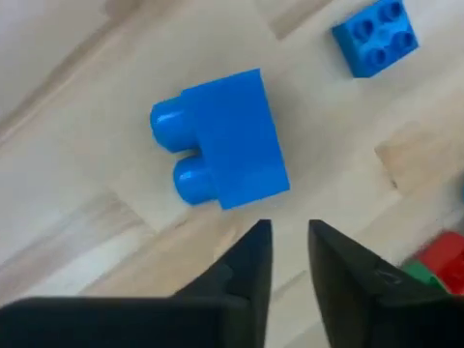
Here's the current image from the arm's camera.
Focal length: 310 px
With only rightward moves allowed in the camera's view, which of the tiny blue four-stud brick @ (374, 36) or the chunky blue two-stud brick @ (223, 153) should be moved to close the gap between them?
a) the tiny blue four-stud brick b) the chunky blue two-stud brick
b
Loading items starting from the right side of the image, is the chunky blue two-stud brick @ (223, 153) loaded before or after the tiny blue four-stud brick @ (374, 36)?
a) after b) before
a
